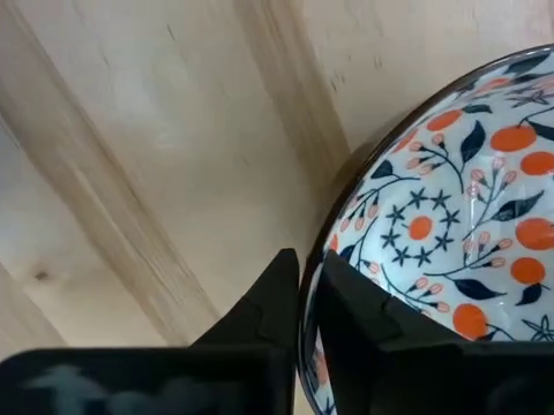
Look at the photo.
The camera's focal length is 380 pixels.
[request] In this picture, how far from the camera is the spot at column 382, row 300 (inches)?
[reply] approx. 3.0 in
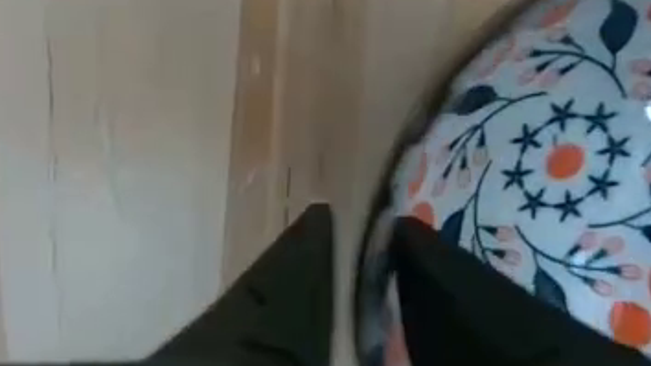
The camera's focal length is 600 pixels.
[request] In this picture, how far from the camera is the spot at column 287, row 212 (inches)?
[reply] approx. 6.3 in
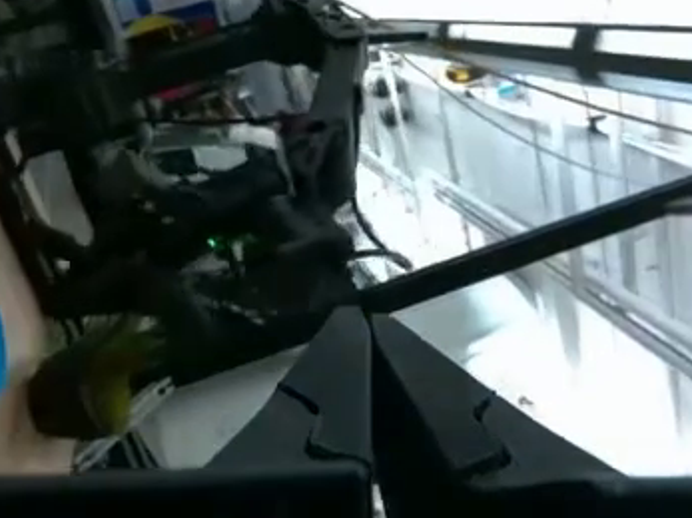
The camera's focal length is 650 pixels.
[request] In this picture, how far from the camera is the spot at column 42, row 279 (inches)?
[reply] approx. 38.9 in
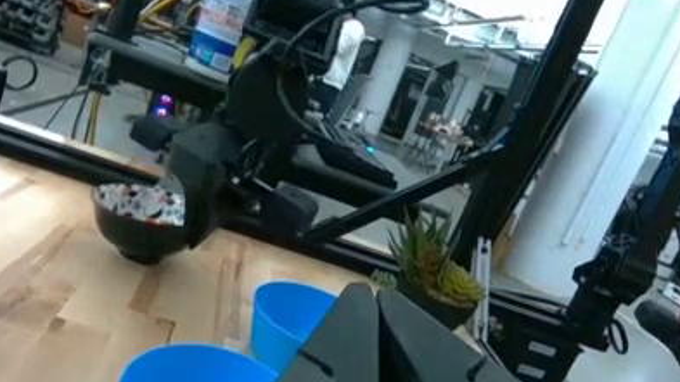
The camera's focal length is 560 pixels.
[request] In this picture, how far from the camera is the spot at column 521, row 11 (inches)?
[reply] approx. 208.0 in
